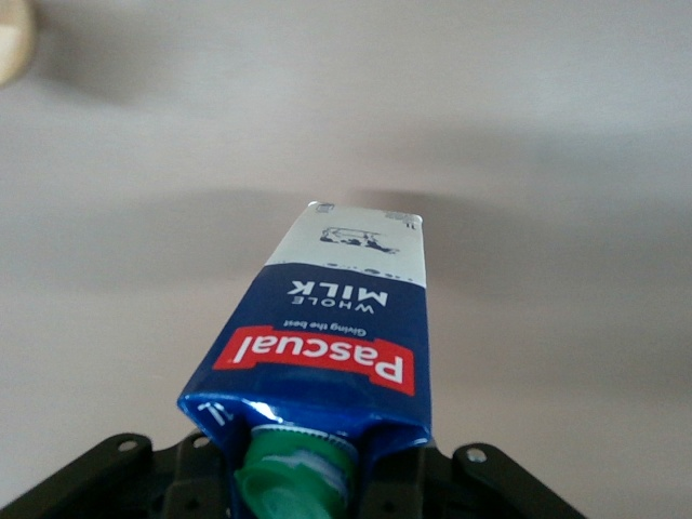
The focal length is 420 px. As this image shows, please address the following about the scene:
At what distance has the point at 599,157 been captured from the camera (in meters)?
0.395

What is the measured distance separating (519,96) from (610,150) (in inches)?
4.10

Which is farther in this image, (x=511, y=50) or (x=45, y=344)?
(x=45, y=344)

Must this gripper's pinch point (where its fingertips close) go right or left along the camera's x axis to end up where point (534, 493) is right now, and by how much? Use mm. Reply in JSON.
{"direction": "right", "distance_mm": 53}

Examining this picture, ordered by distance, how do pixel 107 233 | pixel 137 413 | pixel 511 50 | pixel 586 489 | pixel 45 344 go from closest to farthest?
pixel 511 50 → pixel 107 233 → pixel 45 344 → pixel 137 413 → pixel 586 489

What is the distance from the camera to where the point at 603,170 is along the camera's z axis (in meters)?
0.399

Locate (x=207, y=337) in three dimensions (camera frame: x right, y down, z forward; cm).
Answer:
(-15.6, 8.1, 45.9)

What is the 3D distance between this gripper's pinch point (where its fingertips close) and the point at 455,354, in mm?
331

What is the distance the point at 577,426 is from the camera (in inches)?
19.76

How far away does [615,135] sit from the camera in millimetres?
388

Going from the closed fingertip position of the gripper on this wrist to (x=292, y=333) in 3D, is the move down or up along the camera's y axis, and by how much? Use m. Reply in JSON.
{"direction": "up", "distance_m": 0.042}

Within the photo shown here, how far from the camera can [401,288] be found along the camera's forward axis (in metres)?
0.157

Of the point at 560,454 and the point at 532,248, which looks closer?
the point at 532,248

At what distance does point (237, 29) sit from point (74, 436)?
497mm

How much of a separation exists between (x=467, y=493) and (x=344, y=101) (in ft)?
1.126

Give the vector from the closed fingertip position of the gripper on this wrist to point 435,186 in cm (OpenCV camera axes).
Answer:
(9.3, -13.7, 24.0)

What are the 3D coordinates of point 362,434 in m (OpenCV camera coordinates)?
(0.003, 0.042, 0.102)

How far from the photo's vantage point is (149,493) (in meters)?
0.105

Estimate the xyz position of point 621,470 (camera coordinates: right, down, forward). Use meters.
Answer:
(0.344, 0.262, 0.526)

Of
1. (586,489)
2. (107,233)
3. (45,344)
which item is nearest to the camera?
(107,233)

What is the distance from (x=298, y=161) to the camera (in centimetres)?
39.6

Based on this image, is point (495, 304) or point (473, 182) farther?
point (495, 304)

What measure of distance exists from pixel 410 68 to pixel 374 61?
0.106 feet

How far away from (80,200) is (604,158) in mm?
508

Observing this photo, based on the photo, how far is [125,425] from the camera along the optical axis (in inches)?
19.67

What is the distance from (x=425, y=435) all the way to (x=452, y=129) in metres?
0.341

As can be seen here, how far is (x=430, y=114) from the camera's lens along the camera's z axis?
38.2cm
